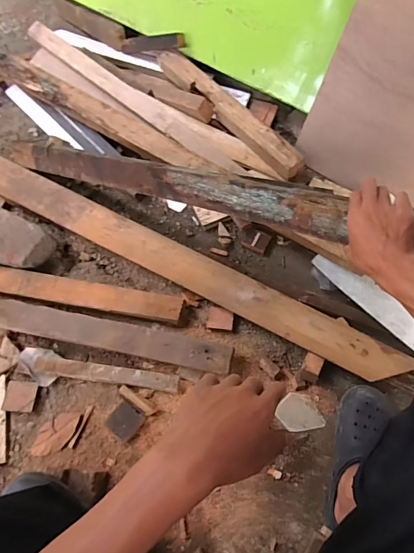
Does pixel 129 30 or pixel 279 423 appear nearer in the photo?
pixel 279 423

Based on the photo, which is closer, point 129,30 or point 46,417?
point 46,417

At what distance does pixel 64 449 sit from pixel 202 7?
107.8 cm

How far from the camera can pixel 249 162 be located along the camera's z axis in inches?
40.44

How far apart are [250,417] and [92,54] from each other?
3.703 ft

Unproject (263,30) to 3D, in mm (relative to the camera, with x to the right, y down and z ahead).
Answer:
(149, -596, 1003)

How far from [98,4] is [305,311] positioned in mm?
1053

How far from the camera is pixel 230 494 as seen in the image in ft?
2.52

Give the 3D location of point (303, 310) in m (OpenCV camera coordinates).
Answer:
(0.213, 0.076, 0.836)

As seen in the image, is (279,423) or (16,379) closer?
(279,423)

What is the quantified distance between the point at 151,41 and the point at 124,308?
0.75m

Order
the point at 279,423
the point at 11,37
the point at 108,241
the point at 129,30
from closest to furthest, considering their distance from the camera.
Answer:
the point at 279,423
the point at 108,241
the point at 129,30
the point at 11,37

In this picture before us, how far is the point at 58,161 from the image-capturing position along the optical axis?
99.3 centimetres

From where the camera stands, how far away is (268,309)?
2.773 feet

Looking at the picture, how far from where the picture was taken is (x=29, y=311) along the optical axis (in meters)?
0.91

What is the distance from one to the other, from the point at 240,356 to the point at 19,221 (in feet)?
1.91

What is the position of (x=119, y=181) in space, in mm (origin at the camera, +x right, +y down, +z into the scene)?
(-165, -187, 854)

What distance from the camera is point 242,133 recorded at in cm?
101.7

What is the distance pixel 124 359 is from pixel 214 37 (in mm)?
830

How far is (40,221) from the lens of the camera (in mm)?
1082

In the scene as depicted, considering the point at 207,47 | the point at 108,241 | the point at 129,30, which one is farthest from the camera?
the point at 129,30

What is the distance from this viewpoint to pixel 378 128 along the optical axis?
0.87 m

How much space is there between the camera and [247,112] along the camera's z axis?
1022 mm
